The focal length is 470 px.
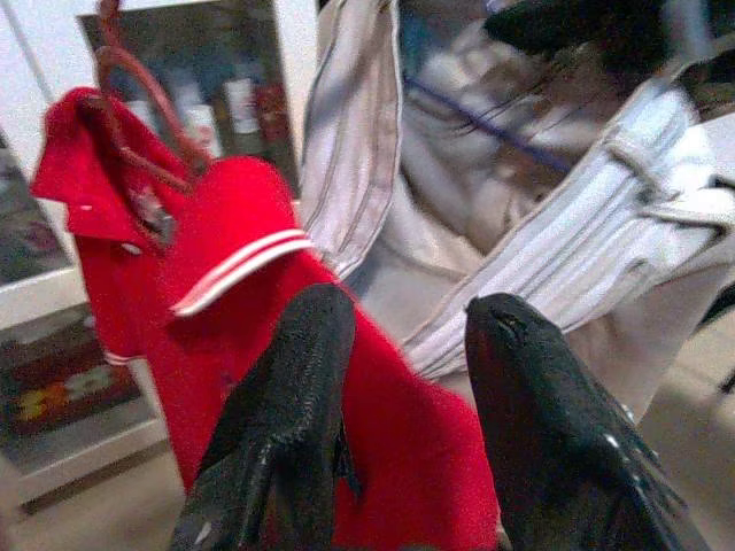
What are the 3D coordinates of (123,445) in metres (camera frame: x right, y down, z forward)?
(-0.499, 0.346, 0.938)

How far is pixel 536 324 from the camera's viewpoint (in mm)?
78

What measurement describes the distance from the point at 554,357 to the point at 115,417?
1073 mm

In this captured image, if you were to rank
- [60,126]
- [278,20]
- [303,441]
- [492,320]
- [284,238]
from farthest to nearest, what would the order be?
1. [278,20]
2. [60,126]
3. [284,238]
4. [492,320]
5. [303,441]

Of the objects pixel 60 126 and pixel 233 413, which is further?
pixel 60 126

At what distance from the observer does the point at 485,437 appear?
9.2cm

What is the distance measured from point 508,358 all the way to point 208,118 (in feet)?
2.505

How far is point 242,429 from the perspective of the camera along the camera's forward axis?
64 mm

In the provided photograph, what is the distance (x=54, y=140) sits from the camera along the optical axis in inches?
10.54

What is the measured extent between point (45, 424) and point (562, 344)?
3.658 feet

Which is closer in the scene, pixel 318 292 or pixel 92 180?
pixel 318 292

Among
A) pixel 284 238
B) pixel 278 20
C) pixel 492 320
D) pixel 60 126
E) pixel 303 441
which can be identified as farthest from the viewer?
pixel 278 20

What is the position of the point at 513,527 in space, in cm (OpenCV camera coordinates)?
(2.3, 4.1, 7.5)

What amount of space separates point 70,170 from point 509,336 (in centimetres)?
28.9

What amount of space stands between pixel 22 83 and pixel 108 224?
40.5 centimetres

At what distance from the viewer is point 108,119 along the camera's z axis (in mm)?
272

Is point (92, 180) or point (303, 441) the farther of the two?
point (92, 180)

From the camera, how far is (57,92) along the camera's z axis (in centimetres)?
56.2

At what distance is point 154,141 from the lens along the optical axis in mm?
294

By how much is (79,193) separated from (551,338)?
291 millimetres

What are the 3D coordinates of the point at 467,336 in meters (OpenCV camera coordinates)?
(0.021, 0.013, 0.101)

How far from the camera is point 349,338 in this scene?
9.0cm

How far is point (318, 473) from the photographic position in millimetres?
64
